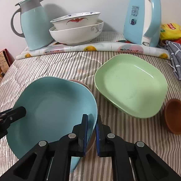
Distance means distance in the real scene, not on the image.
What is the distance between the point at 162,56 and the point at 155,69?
0.123m

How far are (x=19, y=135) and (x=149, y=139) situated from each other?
232 millimetres

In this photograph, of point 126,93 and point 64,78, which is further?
point 64,78

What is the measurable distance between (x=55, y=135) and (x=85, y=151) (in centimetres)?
8.7

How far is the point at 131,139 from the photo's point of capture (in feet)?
0.447

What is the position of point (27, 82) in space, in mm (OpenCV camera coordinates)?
(-186, -24, 237)

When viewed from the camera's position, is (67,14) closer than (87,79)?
No

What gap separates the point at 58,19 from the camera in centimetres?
29.4

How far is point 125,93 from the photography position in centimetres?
18.9

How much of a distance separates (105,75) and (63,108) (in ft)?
0.389

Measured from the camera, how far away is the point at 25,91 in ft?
0.478

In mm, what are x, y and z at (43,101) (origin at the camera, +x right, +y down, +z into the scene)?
(-86, 21, 158)

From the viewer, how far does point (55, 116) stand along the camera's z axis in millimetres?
145

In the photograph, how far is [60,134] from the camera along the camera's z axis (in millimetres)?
131

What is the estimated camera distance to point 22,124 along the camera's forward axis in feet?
0.433

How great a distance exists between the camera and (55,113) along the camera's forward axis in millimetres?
148

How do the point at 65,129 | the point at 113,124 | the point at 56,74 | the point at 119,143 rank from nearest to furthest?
the point at 119,143 < the point at 65,129 < the point at 113,124 < the point at 56,74
